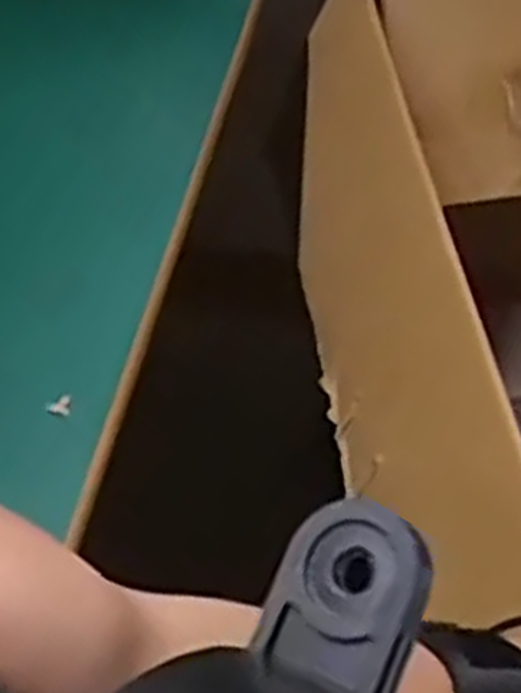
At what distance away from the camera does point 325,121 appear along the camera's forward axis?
0.749m

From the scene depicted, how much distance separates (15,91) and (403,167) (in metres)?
0.254

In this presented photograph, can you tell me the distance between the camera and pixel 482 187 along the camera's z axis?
0.813 meters

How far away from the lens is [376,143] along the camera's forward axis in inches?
26.78

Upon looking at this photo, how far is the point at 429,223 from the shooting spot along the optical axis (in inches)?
23.75

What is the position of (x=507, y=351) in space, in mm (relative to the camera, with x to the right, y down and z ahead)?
(225, 5, 990)

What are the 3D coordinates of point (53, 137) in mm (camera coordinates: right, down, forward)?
(-132, -135, 720)

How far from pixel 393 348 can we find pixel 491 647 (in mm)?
334

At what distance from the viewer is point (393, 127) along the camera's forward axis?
25.86 inches

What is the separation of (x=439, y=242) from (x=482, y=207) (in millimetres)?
246

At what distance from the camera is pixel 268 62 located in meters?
0.878

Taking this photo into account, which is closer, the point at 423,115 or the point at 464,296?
the point at 464,296

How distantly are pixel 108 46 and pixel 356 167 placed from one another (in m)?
0.185

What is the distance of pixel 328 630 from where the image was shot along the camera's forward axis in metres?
0.166

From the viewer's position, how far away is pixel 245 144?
0.939m

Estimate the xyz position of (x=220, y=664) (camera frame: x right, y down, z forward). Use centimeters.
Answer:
(-0.6, 4.8, 16.8)

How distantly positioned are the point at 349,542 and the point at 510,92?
0.653 metres

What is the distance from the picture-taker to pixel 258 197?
0.980m

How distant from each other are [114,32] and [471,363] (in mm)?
351

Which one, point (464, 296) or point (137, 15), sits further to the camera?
point (137, 15)
